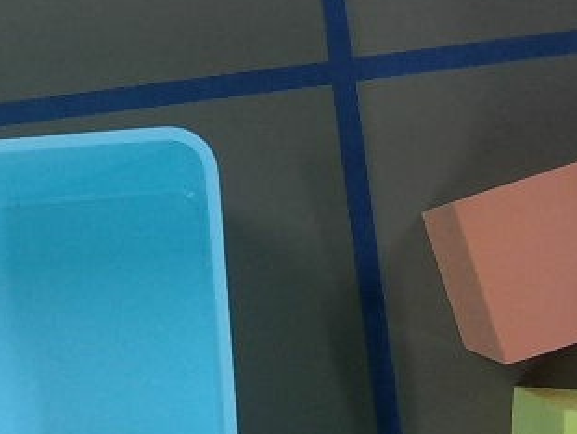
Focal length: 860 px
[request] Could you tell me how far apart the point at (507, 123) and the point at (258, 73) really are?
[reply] Approximately 108 millimeters.
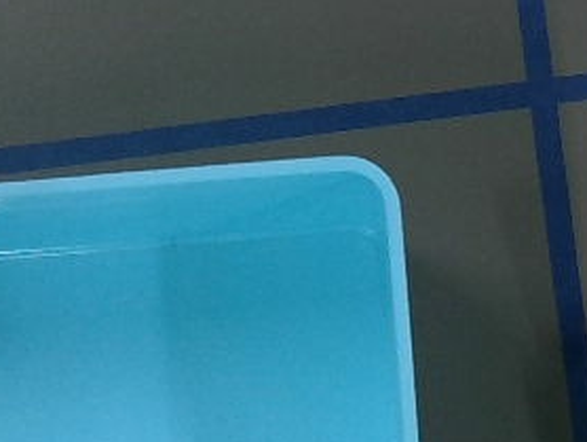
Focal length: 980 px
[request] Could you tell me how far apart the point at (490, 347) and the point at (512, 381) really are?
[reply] Approximately 15 millimeters.
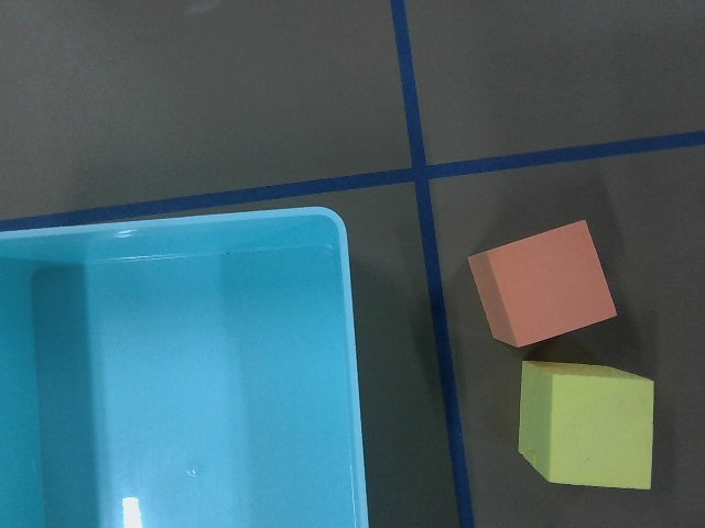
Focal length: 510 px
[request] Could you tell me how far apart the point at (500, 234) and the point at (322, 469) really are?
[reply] Approximately 211 millimeters.
